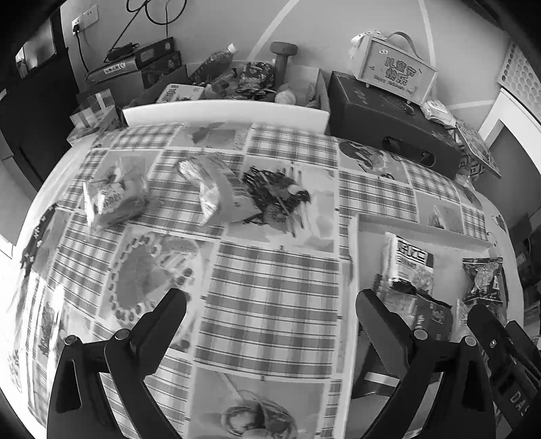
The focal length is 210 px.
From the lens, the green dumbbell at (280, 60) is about 39.8 cm away.
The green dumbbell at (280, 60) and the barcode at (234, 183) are 44.0 cm apart.
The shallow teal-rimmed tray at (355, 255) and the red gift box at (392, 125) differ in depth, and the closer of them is the shallow teal-rimmed tray.
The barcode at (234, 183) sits 20.2 cm from the camera.
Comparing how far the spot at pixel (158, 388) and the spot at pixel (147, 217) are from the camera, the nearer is the spot at pixel (158, 388).
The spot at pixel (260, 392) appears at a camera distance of 14.0 cm.
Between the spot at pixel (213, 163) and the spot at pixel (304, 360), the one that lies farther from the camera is the spot at pixel (213, 163).
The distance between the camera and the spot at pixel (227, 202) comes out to 18.7 cm.
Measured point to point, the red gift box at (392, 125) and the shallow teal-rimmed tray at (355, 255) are 31.4 cm apart.
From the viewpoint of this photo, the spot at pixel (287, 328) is 17.0 cm away.
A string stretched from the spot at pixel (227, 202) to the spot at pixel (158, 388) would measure 19.1 cm.
